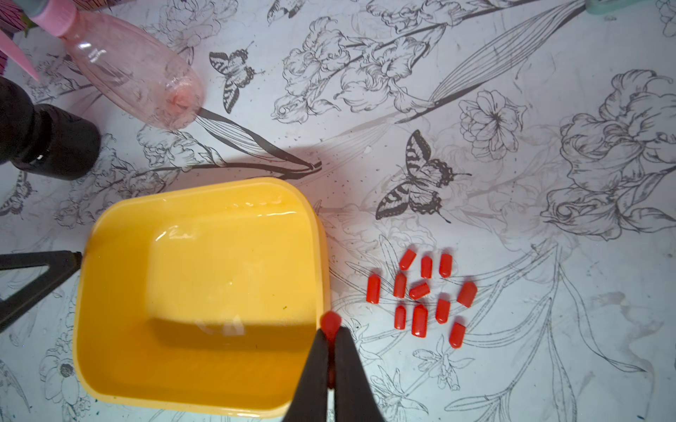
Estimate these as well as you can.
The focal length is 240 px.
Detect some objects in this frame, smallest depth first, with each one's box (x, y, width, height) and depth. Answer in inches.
- pink transparent bottle: [29, 0, 175, 130]; 9.8 in
- yellow plastic container: [74, 178, 256, 239]; 10.3 in

